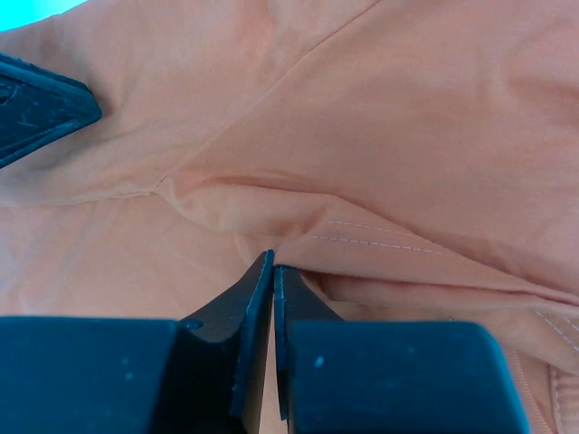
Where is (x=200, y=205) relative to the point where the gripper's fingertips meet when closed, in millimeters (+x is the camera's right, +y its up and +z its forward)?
(-33, 24, 8)

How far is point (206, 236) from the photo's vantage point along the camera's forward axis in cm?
17.5

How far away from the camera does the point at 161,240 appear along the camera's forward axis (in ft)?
0.609

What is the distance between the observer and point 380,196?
0.143m

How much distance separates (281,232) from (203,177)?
0.046 meters

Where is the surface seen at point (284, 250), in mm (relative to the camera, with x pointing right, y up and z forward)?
(-2, -11, 135)

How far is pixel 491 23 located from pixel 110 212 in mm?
195

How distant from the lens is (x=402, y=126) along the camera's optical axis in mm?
136

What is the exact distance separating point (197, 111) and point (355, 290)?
10.8 cm

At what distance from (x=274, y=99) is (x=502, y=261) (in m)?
0.111

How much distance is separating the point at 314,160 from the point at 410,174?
0.039m

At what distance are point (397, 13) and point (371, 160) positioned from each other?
0.179ft

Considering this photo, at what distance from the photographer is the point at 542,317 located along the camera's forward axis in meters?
0.119

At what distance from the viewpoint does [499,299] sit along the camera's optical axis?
118mm

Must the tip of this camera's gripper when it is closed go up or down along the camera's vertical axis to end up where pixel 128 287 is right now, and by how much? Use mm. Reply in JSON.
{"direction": "down", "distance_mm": 21}

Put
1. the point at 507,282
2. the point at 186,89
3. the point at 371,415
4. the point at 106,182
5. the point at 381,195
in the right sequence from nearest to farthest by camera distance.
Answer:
the point at 371,415
the point at 507,282
the point at 381,195
the point at 186,89
the point at 106,182

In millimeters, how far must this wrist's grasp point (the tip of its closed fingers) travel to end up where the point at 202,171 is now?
54

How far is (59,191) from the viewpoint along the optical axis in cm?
20.6

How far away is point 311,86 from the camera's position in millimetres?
146

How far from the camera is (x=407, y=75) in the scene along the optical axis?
0.435ft

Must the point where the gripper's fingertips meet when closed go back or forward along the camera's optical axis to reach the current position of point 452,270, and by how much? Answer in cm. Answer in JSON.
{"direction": "back", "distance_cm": 2.7}

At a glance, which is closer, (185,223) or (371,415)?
(371,415)

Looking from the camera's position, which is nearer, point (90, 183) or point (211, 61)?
point (211, 61)

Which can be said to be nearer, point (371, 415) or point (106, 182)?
point (371, 415)

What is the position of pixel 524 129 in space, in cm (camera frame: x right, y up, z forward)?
(8.2, 3.2, 12.3)

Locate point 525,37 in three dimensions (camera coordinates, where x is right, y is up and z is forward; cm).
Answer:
(7.9, 6.2, 11.8)

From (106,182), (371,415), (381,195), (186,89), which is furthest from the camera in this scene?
(106,182)
